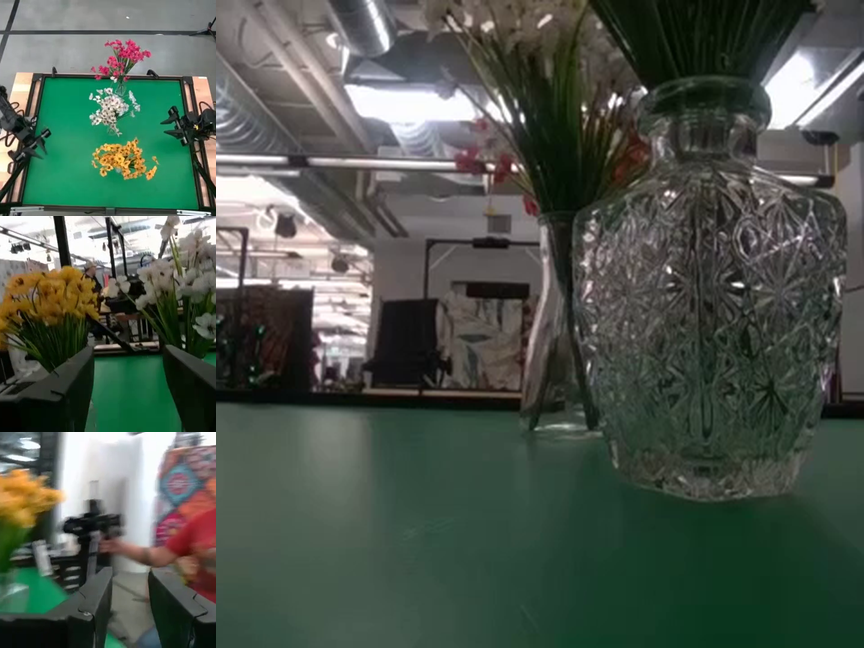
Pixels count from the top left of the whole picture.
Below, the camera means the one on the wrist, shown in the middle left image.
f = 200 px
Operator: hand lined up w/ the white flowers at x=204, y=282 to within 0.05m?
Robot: No.
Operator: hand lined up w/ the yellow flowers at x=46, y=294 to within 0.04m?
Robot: No.
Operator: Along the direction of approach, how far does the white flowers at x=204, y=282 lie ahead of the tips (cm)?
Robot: 16.2cm along the approach axis.
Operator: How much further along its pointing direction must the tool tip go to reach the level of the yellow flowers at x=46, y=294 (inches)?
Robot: It's 7.1in.
